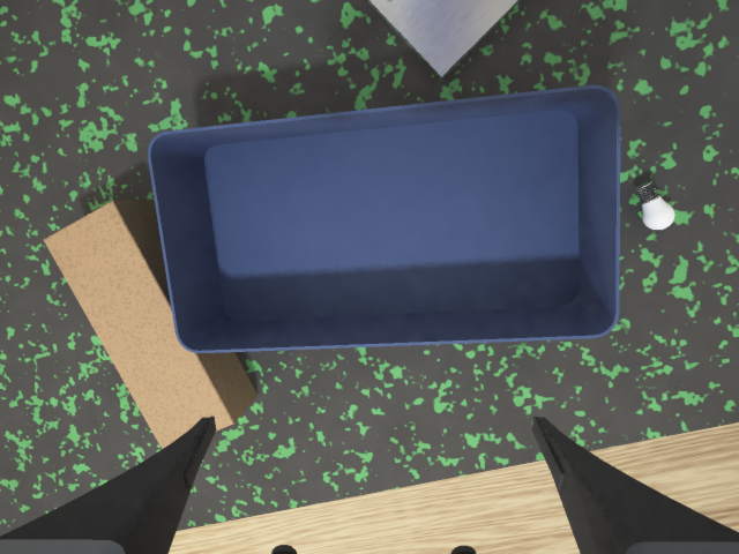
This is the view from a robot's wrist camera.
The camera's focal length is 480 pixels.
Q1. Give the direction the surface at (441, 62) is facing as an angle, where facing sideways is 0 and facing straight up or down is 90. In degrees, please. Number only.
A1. 90

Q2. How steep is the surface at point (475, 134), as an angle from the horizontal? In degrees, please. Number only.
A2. 0

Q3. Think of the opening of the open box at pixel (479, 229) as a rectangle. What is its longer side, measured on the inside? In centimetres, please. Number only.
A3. 28.2

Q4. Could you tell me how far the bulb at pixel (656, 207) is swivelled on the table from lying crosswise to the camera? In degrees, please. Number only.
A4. 61

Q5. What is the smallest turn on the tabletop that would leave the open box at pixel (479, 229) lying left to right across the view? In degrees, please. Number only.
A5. 5

